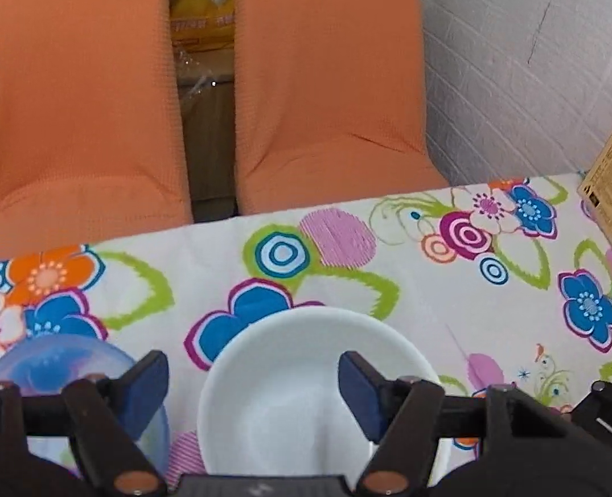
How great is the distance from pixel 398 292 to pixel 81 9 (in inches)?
21.62

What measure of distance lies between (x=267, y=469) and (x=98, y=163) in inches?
22.41

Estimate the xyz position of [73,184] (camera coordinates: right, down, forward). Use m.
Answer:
(-0.374, -0.106, 0.606)

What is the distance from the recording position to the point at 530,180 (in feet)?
1.346

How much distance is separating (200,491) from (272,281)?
8.55 inches

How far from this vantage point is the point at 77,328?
22.2 cm

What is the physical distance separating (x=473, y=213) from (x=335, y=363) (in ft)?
0.694

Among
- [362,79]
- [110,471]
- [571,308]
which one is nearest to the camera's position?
[110,471]

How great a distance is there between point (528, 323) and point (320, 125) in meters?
0.552

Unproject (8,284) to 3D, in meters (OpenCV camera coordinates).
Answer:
(-0.196, 0.023, 0.230)

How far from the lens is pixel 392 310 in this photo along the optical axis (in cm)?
27.3

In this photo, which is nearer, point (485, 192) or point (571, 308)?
point (571, 308)

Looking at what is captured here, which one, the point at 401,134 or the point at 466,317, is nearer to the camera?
the point at 466,317

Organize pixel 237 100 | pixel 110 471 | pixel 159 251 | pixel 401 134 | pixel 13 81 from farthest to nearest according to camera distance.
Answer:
1. pixel 401 134
2. pixel 237 100
3. pixel 13 81
4. pixel 159 251
5. pixel 110 471

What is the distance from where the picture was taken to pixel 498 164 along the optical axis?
2.598 ft

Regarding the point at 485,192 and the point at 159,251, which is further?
the point at 485,192

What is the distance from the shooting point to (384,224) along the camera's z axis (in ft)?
1.063

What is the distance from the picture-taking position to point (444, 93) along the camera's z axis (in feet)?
2.936

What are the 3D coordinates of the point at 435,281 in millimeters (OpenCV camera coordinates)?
(94, 23, 296)

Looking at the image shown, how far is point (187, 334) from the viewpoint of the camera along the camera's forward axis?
0.774ft

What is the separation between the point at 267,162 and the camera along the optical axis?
71.5 centimetres

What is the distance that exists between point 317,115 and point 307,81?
7.1 centimetres

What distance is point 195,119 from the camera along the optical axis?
866 mm
